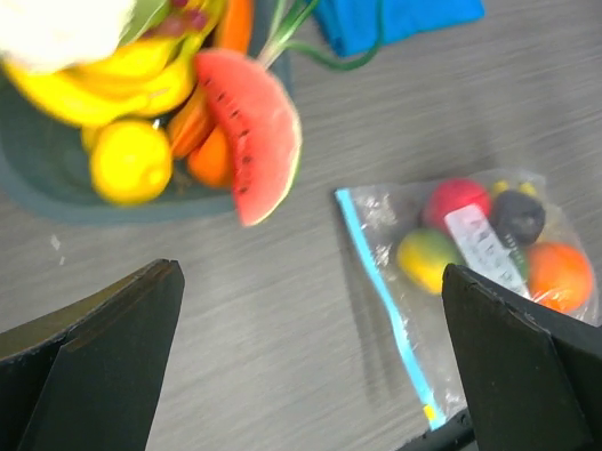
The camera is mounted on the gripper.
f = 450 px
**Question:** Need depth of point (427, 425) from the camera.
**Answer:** 525mm

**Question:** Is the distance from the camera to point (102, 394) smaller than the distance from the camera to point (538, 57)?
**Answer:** Yes

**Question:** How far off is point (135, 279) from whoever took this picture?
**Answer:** 121mm

